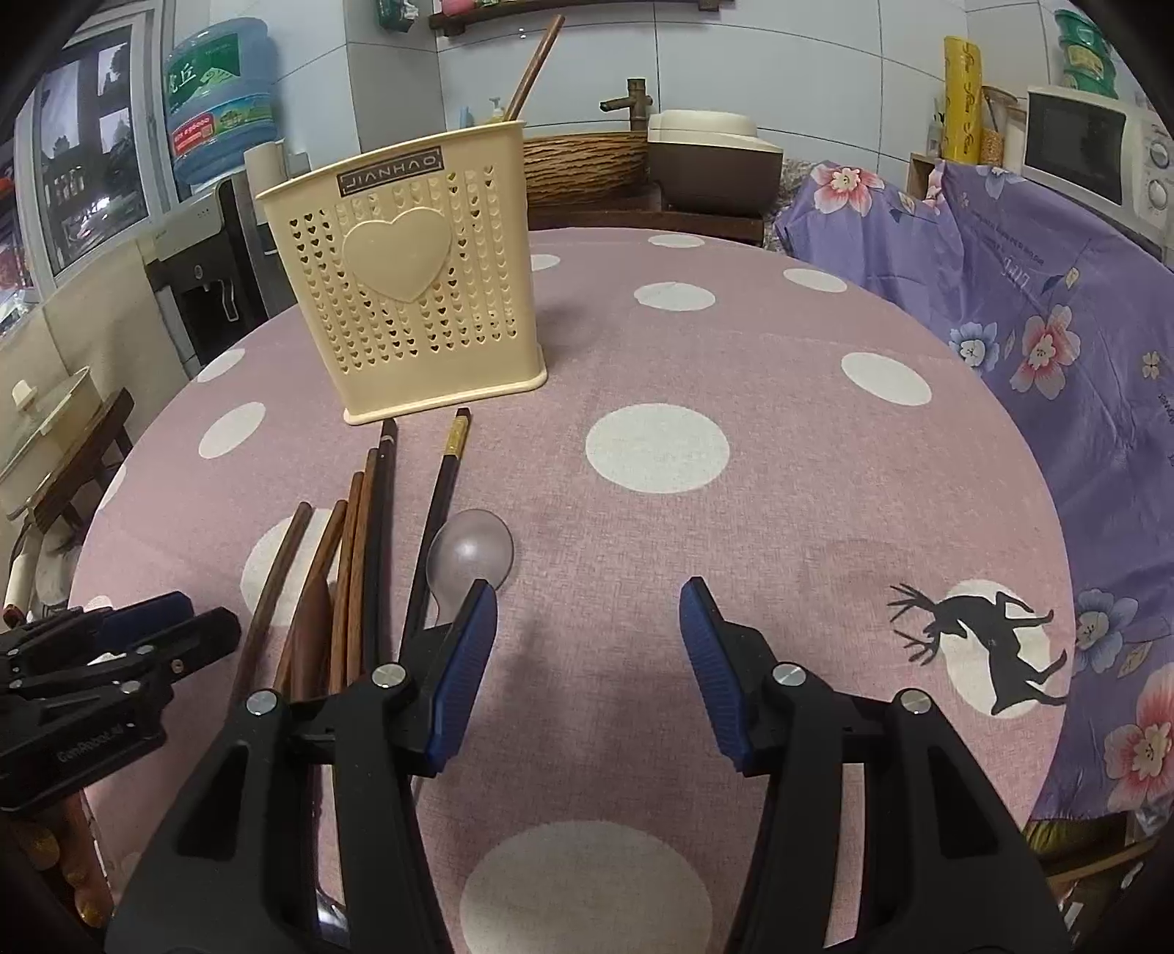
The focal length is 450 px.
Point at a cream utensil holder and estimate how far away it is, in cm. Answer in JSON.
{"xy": [412, 294], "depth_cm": 21.1}
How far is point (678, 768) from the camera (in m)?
0.114
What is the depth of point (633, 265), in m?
0.437
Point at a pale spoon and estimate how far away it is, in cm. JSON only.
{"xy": [470, 551], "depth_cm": 17.0}
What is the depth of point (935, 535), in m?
0.165
